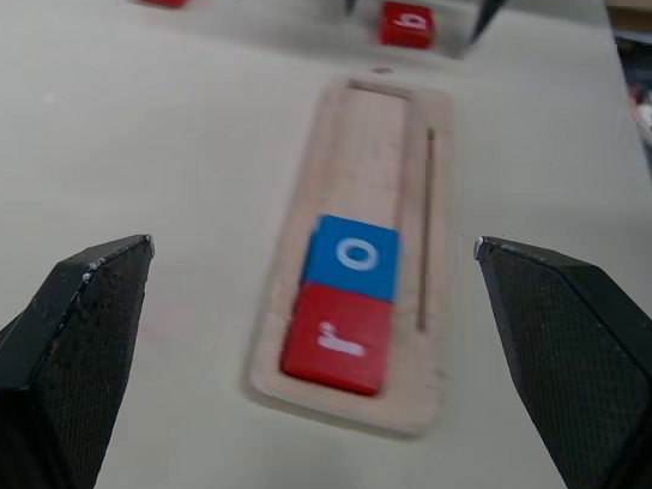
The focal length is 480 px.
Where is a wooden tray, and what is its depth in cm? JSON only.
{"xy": [376, 162], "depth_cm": 20.3}
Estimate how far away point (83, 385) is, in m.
0.069
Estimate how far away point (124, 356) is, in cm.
8.6
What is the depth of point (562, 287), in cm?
7.3
